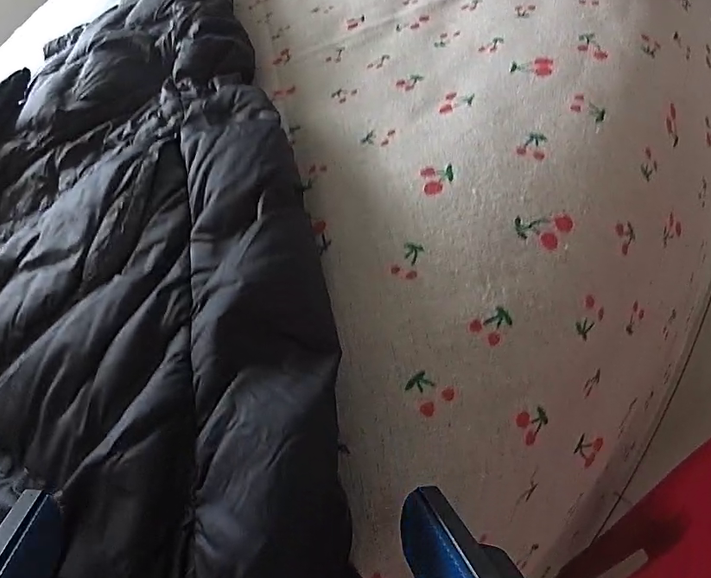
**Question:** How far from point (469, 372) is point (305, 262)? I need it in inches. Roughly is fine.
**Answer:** 2 inches

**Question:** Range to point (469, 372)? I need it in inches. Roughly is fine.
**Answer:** 6 inches

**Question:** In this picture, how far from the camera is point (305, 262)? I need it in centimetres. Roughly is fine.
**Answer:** 14 centimetres

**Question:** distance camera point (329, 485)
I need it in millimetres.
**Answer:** 105 millimetres

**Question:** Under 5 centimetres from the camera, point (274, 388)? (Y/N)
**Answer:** N

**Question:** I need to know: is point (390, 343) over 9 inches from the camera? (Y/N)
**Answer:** N

